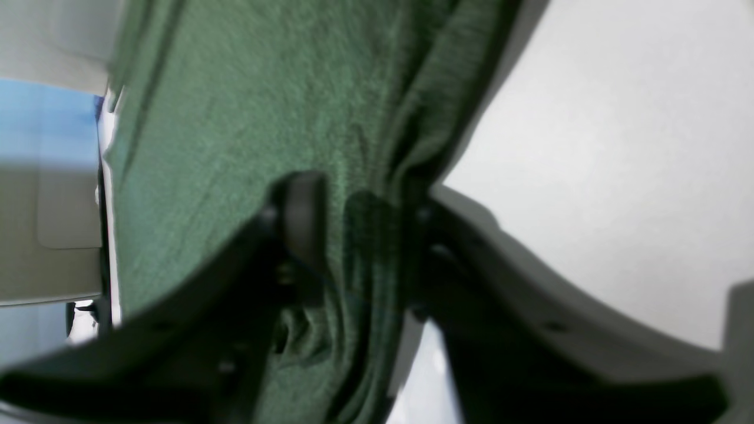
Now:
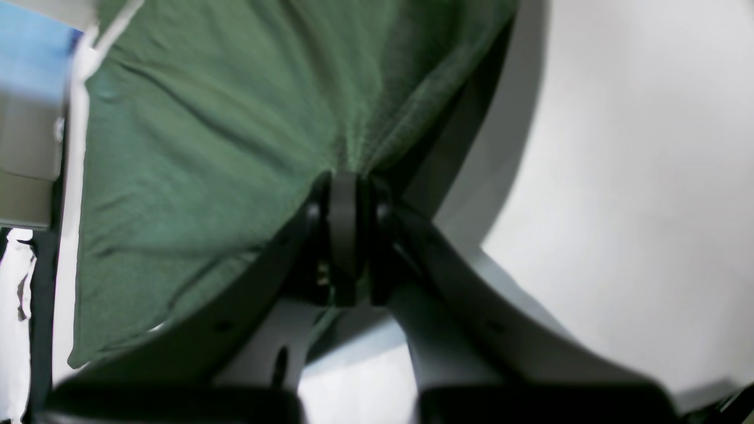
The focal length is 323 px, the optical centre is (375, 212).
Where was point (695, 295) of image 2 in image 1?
out of view
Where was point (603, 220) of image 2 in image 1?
out of view
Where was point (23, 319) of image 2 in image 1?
hidden
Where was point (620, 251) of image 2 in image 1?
out of view
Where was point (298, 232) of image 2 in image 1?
on the gripper
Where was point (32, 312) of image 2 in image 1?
hidden
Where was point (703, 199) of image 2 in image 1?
out of view
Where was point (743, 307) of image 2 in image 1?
out of view
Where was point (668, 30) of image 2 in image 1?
out of view
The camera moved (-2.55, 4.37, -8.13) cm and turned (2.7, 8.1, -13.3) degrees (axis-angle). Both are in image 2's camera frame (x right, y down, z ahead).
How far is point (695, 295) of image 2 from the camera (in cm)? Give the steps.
Match in image 1: out of view, so can't triangulate
Depth ≈ 11.8 cm
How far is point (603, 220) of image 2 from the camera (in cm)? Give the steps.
Match in image 1: out of view, so can't triangulate
Depth ≈ 13.7 cm
